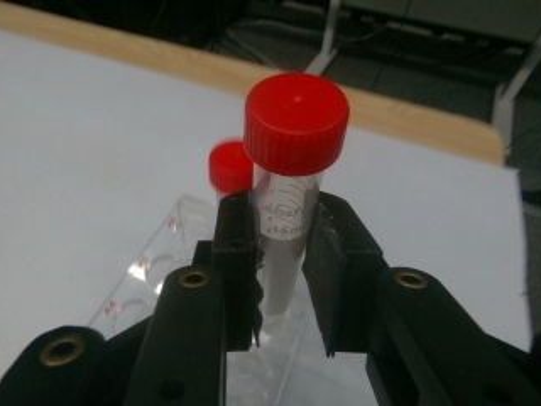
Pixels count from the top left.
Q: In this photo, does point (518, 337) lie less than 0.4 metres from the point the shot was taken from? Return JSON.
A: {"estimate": true}
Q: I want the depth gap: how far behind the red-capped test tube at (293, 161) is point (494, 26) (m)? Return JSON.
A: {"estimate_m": 1.328}
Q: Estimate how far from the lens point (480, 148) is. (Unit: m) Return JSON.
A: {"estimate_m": 0.377}
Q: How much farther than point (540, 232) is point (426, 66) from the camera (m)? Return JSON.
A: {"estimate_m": 0.596}
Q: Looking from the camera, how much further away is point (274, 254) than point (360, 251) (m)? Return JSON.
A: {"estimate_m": 0.022}
